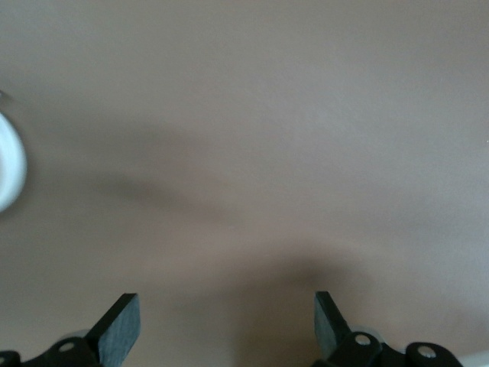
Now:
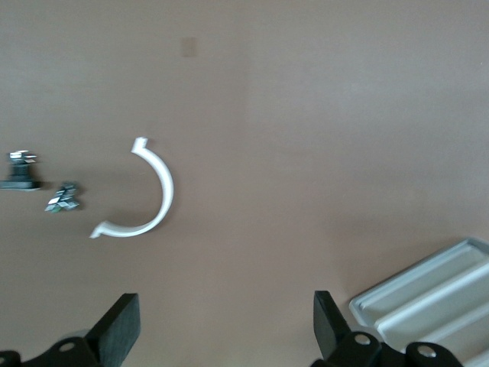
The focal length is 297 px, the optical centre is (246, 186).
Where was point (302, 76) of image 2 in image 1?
[254, 79]
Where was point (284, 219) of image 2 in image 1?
[176, 262]
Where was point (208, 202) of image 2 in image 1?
[73, 209]
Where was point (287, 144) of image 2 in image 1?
[207, 164]
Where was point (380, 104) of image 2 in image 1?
[348, 151]
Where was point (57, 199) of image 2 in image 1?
out of view
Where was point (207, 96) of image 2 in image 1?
[108, 60]
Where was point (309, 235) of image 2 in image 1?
[204, 293]
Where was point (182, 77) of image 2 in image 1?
[76, 18]
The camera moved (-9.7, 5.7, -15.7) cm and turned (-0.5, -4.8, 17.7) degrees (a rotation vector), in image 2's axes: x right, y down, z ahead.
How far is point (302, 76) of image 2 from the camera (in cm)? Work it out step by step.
In image 1: (254, 79)
Lens distortion: small
With the camera's turn undone = (254, 79) rotated by (0.5, 4.8, -17.7) degrees = (245, 75)
Disparity in x = 245 − 302 = -57 px
Pixels from centre = 245 − 246 = -1 px
Depth = (focal length × move right − pixels from centre × move ahead) ÷ disparity = (297 × (-9.7) − (-1) × (-15.7)) ÷ (-57) = (-2880.9 − 15.7) ÷ (-57) = -2896.6 ÷ (-57) = 50.8 cm
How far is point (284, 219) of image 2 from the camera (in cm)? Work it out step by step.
In image 1: (176, 262)
Lens distortion: small
With the camera's turn undone = (176, 262) rotated by (0.5, 4.8, -17.7) degrees = (227, 272)
Disparity in x = 227 − 284 = -57 px
Pixels from centre = 227 − 246 = -19 px
Depth = (focal length × move right − pixels from centre × move ahead) ÷ disparity = (297 × (-9.7) − (-19) × (-15.7)) ÷ (-57) = (-2880.9 − 298.3) ÷ (-57) = -3179.2 ÷ (-57) = 55.8 cm
